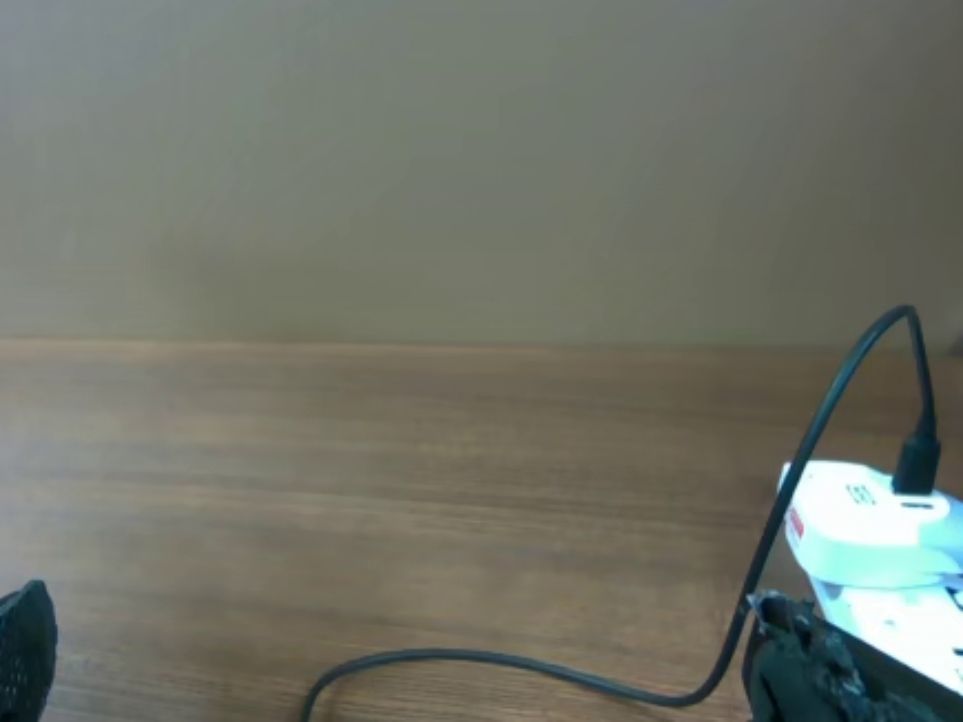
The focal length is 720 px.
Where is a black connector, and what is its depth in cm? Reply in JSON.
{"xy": [913, 477], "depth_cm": 31.4}
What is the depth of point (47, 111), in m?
0.615
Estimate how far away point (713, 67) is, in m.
0.512
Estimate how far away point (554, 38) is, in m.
0.522
